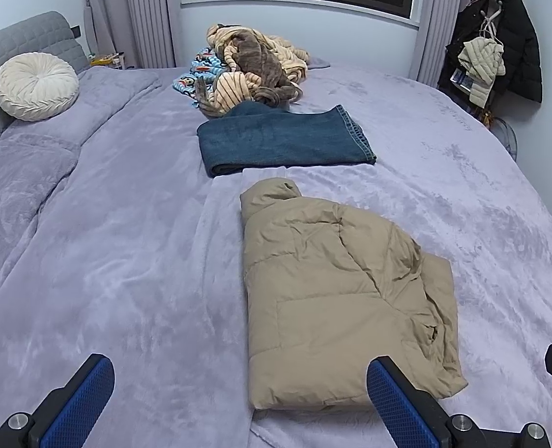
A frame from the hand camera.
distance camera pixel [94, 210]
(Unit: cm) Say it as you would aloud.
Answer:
Fifty-six centimetres.
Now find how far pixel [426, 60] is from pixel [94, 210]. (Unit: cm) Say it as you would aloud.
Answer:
Two hundred five centimetres.
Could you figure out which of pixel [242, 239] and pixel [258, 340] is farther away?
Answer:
Pixel [242, 239].
